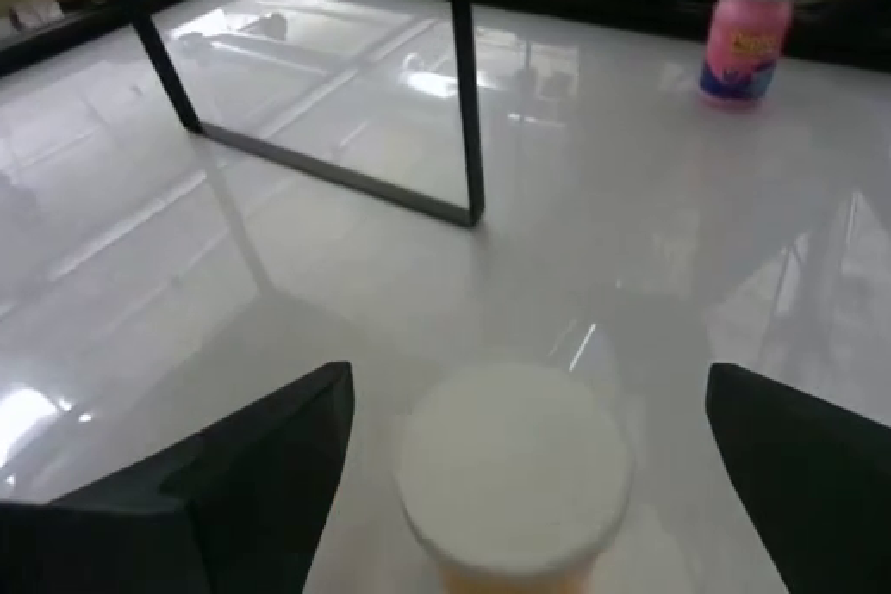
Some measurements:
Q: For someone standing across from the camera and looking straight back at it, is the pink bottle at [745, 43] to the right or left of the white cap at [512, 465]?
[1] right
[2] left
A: 2
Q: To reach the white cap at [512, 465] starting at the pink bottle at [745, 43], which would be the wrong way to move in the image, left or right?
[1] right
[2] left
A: 1
